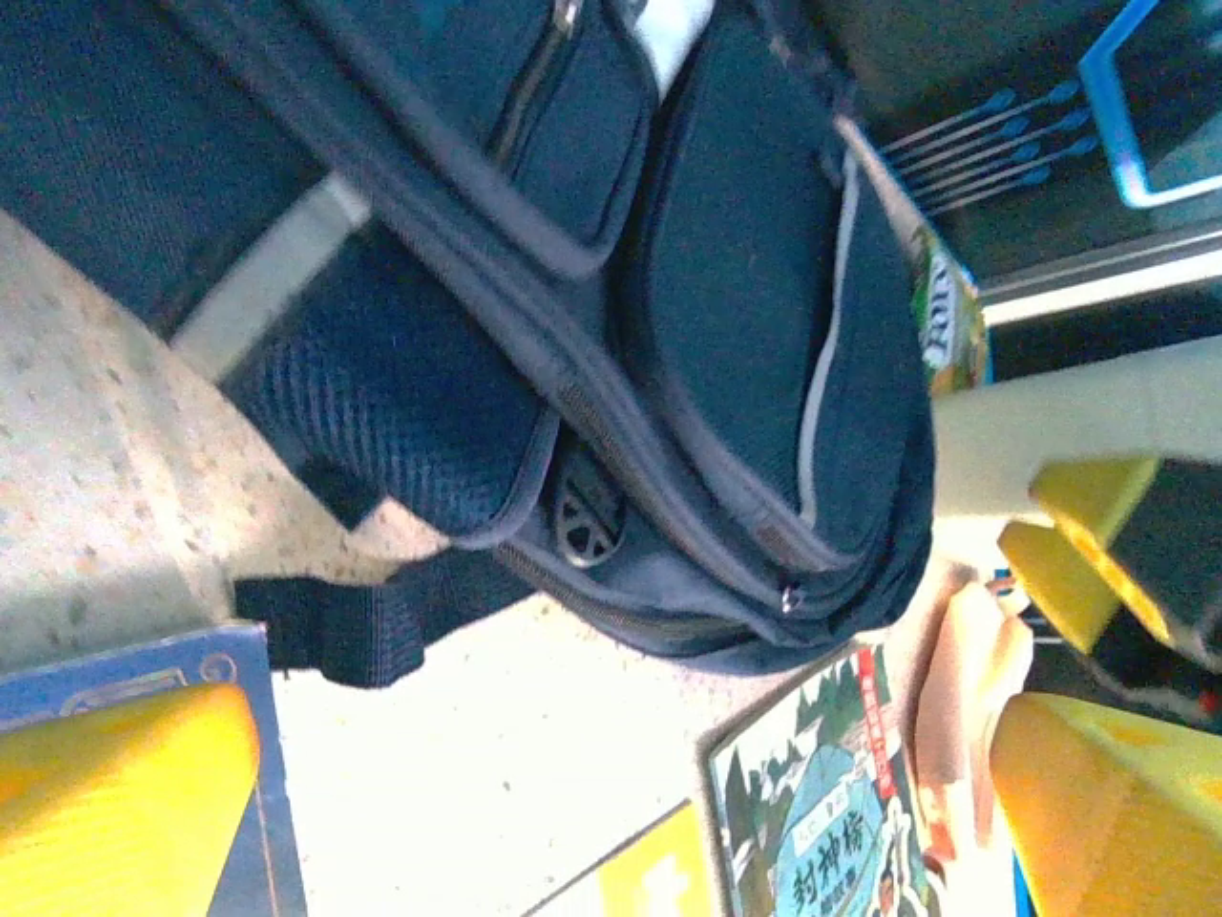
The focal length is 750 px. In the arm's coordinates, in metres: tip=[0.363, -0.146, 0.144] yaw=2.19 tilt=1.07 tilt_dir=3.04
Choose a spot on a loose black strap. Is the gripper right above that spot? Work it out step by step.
Loose black strap: at (363, 627)
Going straight down, the gripper lands at: (195, 685)
Gap right in the image ≈ 0.020 m
Gap up in the image ≈ 0.014 m
Image right, in the arm's axes = (cos(yaw), sin(yaw)) = (cos(2.19), sin(2.19)) = (-0.580, 0.814)
Image up, in the arm's axes = (-sin(yaw), cos(yaw)) = (-0.814, -0.580)
Move = gap right * image right + gap up * image up = 0.020 * (-0.580, 0.814) + 0.014 * (-0.814, -0.580) = (-0.023, 0.008) m
Target = tip + move = (0.363, -0.146) + (-0.023, 0.008) = (0.340, -0.138) m
Distance to move = sqrt((-0.023)^2 + 0.008^2) = 0.024 m
Lined up (within 0.02 m)? 0.024 >= 0.02, so no
